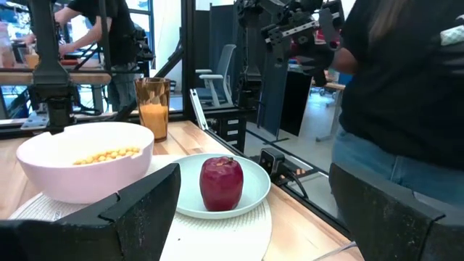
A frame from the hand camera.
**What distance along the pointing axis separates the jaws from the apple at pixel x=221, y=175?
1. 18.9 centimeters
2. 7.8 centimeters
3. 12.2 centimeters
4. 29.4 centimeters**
1

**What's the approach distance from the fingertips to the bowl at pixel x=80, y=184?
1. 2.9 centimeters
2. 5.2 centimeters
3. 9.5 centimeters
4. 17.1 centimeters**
4

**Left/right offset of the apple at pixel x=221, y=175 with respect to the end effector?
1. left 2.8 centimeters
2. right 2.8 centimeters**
1

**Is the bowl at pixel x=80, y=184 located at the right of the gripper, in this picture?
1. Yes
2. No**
2

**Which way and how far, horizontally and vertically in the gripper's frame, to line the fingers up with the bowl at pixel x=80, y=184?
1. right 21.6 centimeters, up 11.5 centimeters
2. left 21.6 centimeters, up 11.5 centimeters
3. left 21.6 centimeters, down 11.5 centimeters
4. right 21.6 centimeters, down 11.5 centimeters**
3

